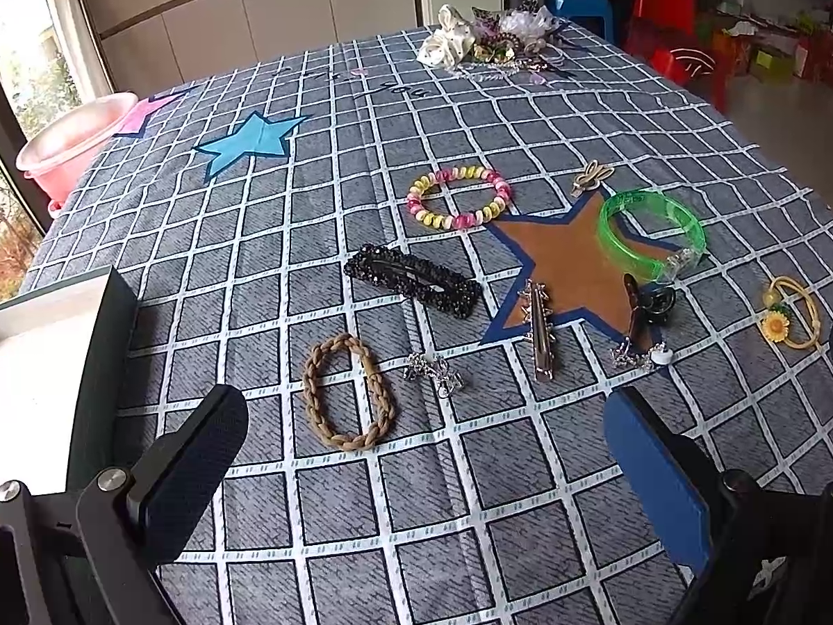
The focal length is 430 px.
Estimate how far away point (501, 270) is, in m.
0.252
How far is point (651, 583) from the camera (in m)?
0.124
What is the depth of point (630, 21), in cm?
140.1
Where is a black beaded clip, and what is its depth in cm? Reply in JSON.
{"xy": [444, 290], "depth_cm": 24.0}
